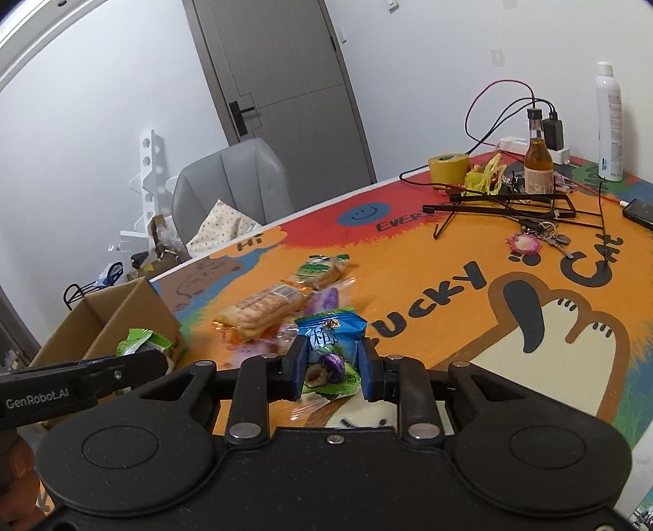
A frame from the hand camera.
[request] Estimate depth: pixel column 118, row 249.
1) 290 cm
2) 546 cm
3) 154 cm
[reply] 3
[request] Could you estimate how far pixel column 379, row 264 is from the camera?
1) 38 cm
2) 17 cm
3) 12 cm
4) 26 cm
[reply] 1
[request] Who's farther from the camera here, pixel column 346, row 162 or pixel column 303, row 68?
1) pixel column 303, row 68
2) pixel column 346, row 162
[reply] 2
[request] Where along the depth axis is pixel column 87, row 160, counting from the camera?
1) 71 cm
2) 601 cm
3) 145 cm
4) 296 cm
[reply] 3
